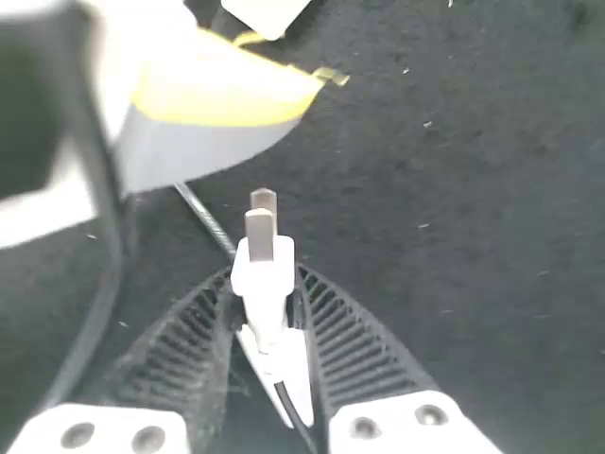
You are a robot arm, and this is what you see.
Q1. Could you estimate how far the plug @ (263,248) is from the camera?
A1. Around 10.6 centimeters

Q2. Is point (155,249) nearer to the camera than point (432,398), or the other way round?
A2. Point (432,398)

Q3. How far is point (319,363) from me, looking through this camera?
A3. Around 9.0 centimeters

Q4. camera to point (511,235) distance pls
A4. Around 19.1 centimeters

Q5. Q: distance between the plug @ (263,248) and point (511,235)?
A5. Around 13.4 centimeters

